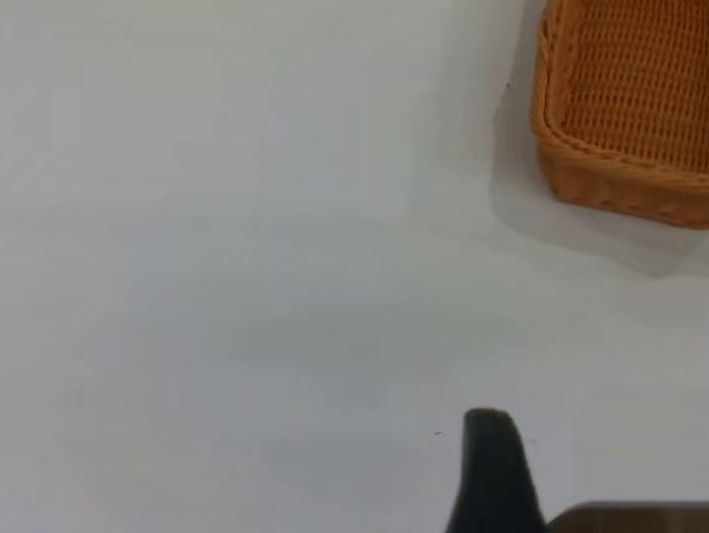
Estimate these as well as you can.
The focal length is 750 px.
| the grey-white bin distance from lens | not found |
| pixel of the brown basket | (652, 100) |
